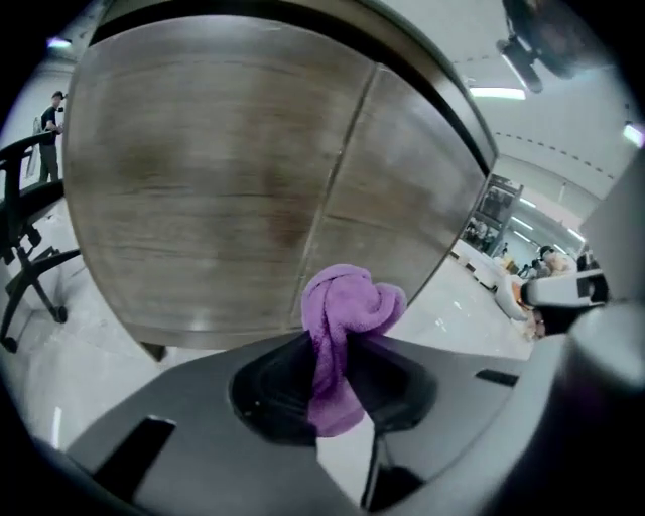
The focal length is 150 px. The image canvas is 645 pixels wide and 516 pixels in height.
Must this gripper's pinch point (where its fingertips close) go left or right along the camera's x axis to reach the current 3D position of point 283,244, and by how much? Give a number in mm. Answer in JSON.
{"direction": "left", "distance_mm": 61}

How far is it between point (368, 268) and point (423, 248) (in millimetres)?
143

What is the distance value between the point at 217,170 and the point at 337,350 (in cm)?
18.8

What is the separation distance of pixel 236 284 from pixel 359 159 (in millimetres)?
237

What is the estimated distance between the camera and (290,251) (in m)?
0.205

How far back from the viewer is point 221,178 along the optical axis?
0.418 ft

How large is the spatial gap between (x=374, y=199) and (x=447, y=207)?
192 mm

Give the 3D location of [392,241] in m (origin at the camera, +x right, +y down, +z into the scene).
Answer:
(0.122, -0.028, 0.256)

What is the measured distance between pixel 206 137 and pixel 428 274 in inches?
20.29

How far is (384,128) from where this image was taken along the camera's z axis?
0.144m

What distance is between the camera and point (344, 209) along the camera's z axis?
0.636 ft

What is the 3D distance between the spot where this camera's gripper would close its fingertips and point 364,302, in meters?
0.037

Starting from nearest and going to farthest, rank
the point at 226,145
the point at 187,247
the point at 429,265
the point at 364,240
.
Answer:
1. the point at 226,145
2. the point at 187,247
3. the point at 364,240
4. the point at 429,265

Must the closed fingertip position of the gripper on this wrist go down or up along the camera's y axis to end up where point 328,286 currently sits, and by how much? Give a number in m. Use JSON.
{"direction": "up", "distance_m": 0.034}

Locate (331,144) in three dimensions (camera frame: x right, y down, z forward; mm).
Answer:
(8, -122, 143)

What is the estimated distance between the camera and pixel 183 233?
140 millimetres

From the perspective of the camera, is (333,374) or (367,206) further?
(367,206)

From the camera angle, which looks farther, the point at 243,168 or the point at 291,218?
the point at 291,218

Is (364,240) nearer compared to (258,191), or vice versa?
(258,191)

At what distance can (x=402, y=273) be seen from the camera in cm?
32.6

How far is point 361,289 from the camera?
94 millimetres

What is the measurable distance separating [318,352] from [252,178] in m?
0.167

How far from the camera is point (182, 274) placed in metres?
0.166

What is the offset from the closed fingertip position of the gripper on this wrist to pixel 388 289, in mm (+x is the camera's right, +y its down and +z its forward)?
(34, -32, -16)

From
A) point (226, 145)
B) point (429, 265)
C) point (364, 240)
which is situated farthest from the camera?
point (429, 265)

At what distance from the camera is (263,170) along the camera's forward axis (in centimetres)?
13.8

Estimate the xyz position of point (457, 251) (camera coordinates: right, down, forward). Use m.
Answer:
(2.857, -0.123, 2.667)
